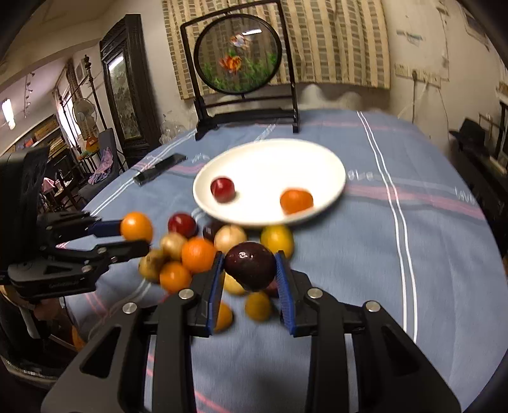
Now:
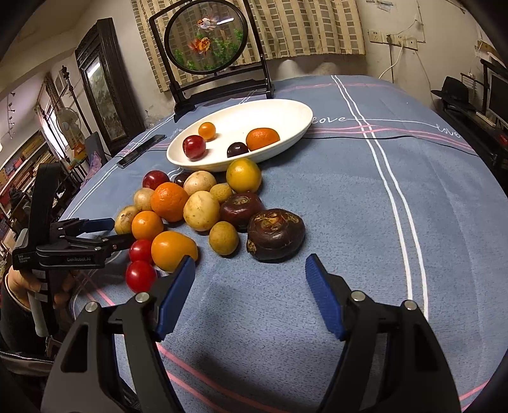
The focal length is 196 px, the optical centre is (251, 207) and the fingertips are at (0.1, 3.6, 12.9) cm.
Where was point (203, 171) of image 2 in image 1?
[236, 227]
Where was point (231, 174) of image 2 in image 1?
[266, 241]
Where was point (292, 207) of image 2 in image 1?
[320, 281]
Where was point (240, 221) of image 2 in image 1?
[273, 290]
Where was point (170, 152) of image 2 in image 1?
[196, 190]
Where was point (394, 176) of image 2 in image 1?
[409, 253]
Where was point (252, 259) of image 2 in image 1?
[283, 326]
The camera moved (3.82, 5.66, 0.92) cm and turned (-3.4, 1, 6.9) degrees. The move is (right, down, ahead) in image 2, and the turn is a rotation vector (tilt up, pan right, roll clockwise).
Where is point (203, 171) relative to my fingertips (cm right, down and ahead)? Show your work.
In image 1: (236, 227)
Lens distortion: small
Without the rotation = (236, 227) rotated by (3.4, -1, -6.9) degrees = (234, 217)
Parallax in y = 217 - 171 = 46 px
Pixels from centre = 217 - 207 = 10 px
Depth = (focal length × move down - pixels from centre × move ahead) / parallax = (196 × 5.66 - 10 × 0.92) / 46 = (1109.36 - 9.2) / 46 = 1100.16 / 46 = 23.9 cm
Right of the camera ≈ -6.1 cm
Down from the camera ≈ -4.6 cm
From the fingertips = (right, down, depth) - fingertips = (-6.1, -4.6, 23.9) - (0.1, 3.6, 12.9) = (-6.2, -8.2, 11.0) cm
Would closing now pinch that exact spot? no
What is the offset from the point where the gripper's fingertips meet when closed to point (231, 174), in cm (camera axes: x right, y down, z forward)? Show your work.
In image 1: (266, 241)
Lens distortion: small
Without the rotation = (266, 241) rotated by (3.4, -1, -6.9) degrees = (266, 227)
Parallax in y = 227 - 174 = 53 px
Pixels from centre = 227 - 207 = 20 px
Depth = (focal length × move down - pixels from centre × move ahead) / parallax = (196 × 5.66 - 20 × 0.92) / 53 = (1109.36 - 18.4) / 53 = 1090.96 / 53 = 20.6 cm
Right of the camera = (x - centre x) × depth / focal length = (231 - 251) × 20.6 / 196 = -2.1 cm
Down from the camera = (y - centre y) × depth / focal length = (174 - 207) × 20.6 / 196 = -3.5 cm
From the fingertips = (right, down, depth) - fingertips = (-2.1, -3.5, 20.6) - (0.1, 3.6, 12.9) = (-2.2, -7.1, 7.7) cm
Would closing now pinch that exact spot? no
